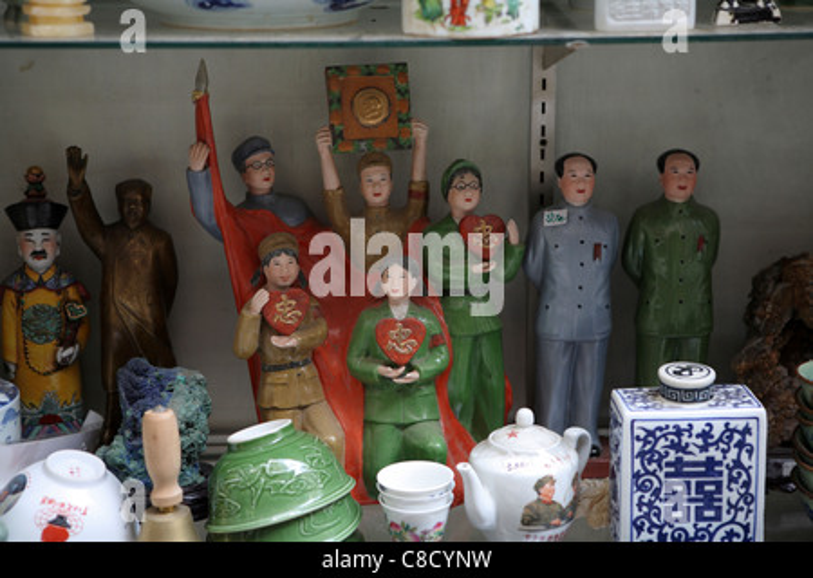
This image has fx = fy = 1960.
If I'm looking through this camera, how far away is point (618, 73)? About 1.86 m
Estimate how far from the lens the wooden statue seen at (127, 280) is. About 1.81 m
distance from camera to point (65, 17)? About 1.62 m
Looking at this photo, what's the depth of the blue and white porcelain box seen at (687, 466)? About 1.62 m
